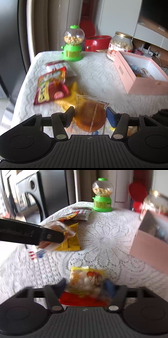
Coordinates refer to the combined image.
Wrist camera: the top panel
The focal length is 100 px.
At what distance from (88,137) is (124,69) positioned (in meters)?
0.299

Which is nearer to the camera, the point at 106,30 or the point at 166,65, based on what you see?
the point at 106,30

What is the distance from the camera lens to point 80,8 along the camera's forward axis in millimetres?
664

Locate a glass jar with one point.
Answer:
(120, 44)

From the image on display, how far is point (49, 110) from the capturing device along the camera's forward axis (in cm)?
21.2

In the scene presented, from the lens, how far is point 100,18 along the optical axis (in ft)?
2.679

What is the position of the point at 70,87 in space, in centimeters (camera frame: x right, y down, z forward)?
(-3.6, 0.9, 25.1)

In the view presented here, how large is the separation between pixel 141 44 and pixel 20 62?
170.2 centimetres

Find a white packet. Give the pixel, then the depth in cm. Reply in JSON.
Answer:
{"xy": [58, 65], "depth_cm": 32.7}

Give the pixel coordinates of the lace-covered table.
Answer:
(96, 77)

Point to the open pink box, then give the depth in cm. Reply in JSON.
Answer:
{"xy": [145, 73], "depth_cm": 37.1}

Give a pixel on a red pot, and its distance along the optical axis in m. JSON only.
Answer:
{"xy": [96, 42], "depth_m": 0.703}

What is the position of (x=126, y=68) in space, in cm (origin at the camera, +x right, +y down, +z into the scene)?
(14.1, -5.2, 29.8)

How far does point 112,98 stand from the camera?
260 millimetres

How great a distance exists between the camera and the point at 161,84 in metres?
0.251

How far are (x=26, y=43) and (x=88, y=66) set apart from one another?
0.505m

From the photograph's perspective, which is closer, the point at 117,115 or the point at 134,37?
the point at 117,115

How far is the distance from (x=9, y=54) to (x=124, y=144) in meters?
0.811

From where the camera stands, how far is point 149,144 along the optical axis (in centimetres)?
4.4

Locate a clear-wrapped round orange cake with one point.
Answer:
(91, 117)

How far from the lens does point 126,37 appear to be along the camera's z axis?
0.370 metres

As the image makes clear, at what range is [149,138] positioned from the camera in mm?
49

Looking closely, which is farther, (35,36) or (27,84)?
(35,36)
